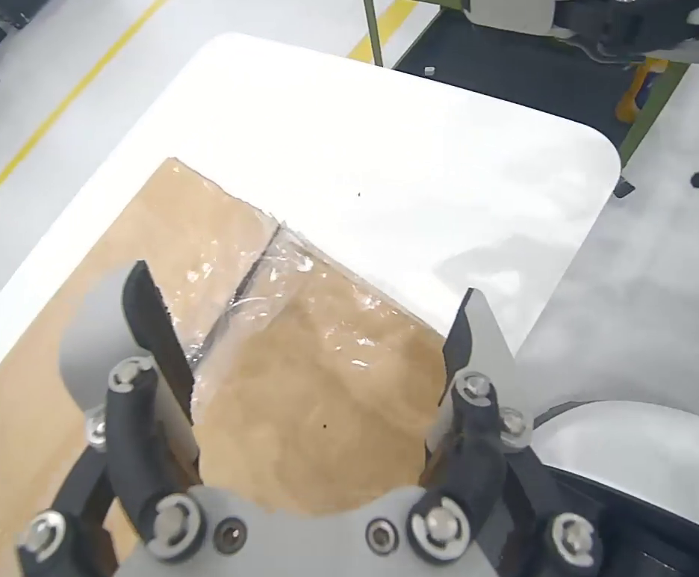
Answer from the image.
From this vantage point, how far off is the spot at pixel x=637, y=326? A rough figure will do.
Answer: About 0.87 m.
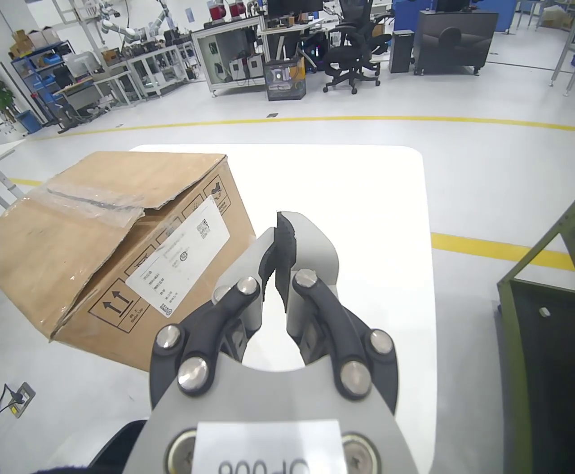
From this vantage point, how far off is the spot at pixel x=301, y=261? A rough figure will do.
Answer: About 0.10 m.
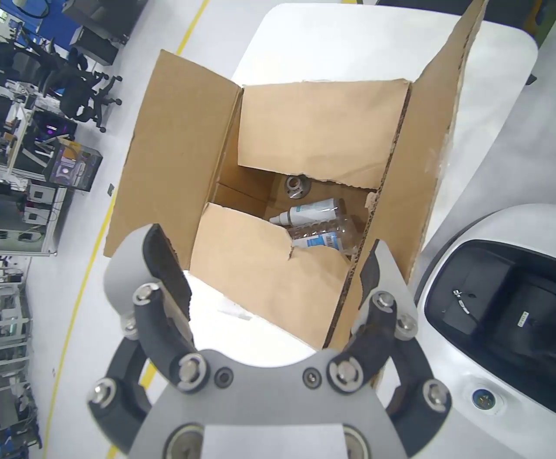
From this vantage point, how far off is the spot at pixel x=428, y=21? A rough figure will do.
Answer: About 0.34 m.
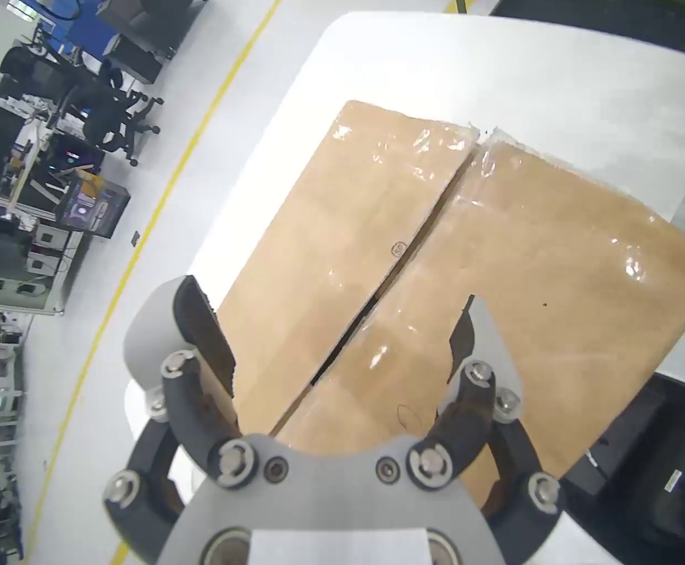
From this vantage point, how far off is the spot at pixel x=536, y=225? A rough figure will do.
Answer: About 0.13 m.
